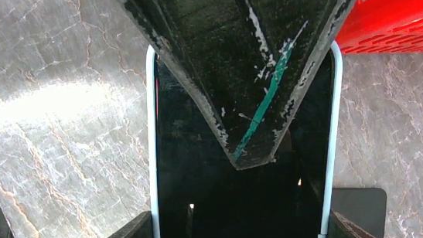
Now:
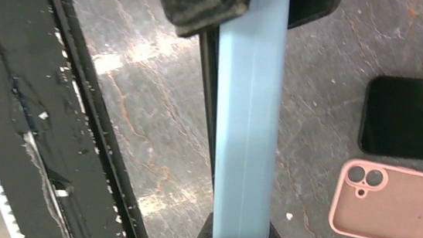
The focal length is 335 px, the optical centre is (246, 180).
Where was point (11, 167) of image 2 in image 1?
out of view
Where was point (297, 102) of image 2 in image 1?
hidden
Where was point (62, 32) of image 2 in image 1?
out of view
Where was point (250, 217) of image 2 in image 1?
moved
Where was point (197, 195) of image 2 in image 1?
out of view
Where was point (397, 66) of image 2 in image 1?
hidden
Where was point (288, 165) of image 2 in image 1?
out of view
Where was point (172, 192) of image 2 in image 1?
out of view
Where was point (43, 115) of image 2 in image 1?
out of view
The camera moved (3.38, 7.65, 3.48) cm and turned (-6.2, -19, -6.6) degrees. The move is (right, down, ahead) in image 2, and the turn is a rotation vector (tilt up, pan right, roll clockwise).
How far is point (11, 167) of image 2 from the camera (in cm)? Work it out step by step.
Same point in image 1: out of view, so can't triangulate
Depth ≈ 34.4 cm
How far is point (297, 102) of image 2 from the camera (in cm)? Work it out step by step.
Same point in image 1: hidden, so can't triangulate
Depth ≈ 31.4 cm
